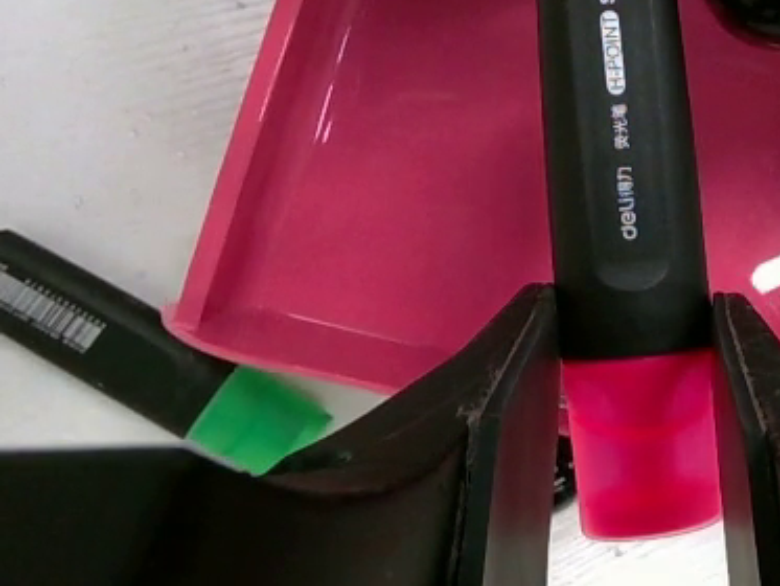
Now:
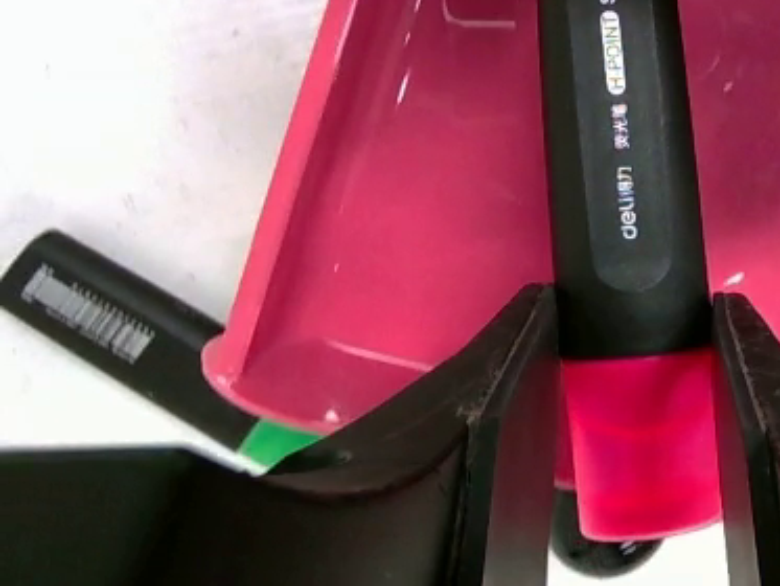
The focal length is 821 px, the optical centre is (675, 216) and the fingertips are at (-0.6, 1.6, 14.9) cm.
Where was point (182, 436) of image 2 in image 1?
[153, 431]
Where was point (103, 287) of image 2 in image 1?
[55, 283]
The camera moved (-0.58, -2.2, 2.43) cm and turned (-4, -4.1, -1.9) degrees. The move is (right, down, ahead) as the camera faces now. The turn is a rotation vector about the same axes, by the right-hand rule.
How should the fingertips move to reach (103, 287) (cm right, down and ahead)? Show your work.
In image 1: (55, 283)
Lens distortion: small
With the camera's turn undone = (55, 283) rotated by (4, 4.1, 1.9) degrees = (143, 205)
Shift in y = 205 − 287 = -82 px
Pixels from centre = 205 − 216 = -11 px
Depth = (focal length × move down − pixels from centre × move ahead) / shift = (821 × (-2.2) − (-11) × 2.43) / (-82) = (-1806.2 − (-26.73)) / (-82) = -1779.47 / (-82) = 21.7 cm
Right of the camera ≈ -15.3 cm
Down from the camera ≈ 1.9 cm
From the fingertips = (right, down, depth) − fingertips = (-15.3, 1.9, 21.7) − (-0.6, 1.6, 14.9) = (-14.7, 0.3, 6.8) cm
Between the fingers? no
